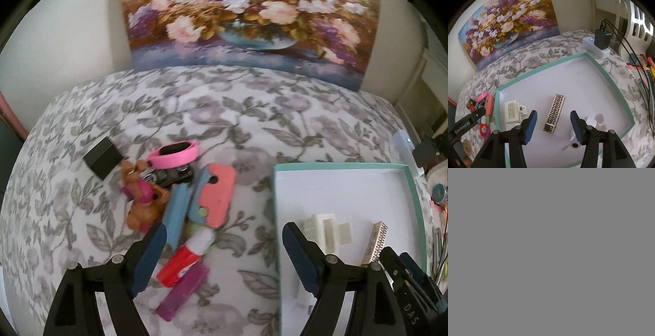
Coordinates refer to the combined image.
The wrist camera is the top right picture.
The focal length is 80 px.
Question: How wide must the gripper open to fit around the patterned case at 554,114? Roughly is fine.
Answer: approximately 2 cm

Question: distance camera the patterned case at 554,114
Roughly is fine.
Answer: approximately 15 cm

